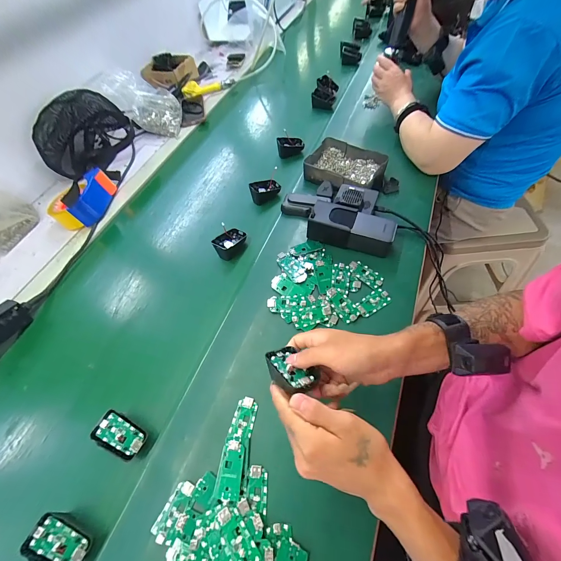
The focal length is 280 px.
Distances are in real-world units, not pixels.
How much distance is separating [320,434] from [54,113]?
3.328ft

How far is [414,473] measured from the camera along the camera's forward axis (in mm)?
446

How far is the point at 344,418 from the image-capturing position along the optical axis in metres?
0.277

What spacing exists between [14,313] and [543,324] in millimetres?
811

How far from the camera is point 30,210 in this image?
2.319ft

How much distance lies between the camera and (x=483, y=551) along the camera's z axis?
0.242 meters

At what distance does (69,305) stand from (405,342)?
72.5 cm

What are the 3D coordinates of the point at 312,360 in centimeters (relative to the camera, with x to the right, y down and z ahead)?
(3.6, 9.2, 32.3)

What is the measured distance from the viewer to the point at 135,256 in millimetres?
785

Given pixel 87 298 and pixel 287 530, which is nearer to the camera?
pixel 287 530

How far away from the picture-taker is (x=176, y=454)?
0.391m

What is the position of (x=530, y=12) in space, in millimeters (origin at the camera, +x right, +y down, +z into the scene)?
(407, -437, 459)

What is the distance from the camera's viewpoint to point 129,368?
0.693 metres

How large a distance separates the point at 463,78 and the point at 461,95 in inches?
1.10

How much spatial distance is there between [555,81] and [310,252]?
0.500 metres

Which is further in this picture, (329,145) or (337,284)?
(329,145)

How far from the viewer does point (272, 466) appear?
0.370 m

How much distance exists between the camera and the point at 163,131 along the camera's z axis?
0.847 meters

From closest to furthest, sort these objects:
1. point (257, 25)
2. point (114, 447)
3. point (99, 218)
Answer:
point (114, 447)
point (99, 218)
point (257, 25)

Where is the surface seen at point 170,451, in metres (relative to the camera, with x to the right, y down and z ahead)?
(-0.154, 0.238, 0.393)

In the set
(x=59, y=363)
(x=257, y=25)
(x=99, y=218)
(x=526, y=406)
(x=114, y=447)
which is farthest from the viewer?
(x=257, y=25)

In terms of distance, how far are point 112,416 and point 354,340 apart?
35.7cm

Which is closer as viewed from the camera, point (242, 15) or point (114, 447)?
point (114, 447)
